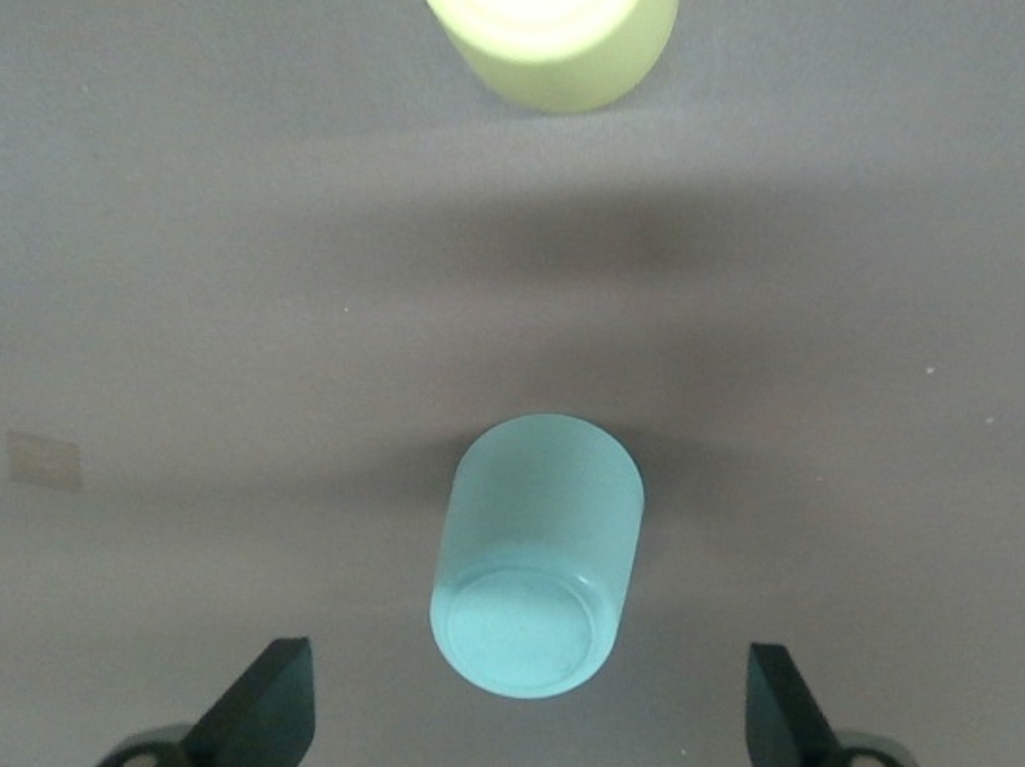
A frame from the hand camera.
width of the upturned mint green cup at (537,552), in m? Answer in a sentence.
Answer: The physical width of the upturned mint green cup at (537,552) comes out to 0.062 meters.
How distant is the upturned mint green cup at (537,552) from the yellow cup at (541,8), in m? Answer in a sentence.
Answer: As the crow flies, the yellow cup at (541,8) to the upturned mint green cup at (537,552) is 0.141 meters.
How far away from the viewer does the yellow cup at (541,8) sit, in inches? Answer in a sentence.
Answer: The yellow cup at (541,8) appears at a camera distance of 6.5 inches.
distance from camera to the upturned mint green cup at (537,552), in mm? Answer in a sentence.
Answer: The upturned mint green cup at (537,552) is at a depth of 214 millimeters.
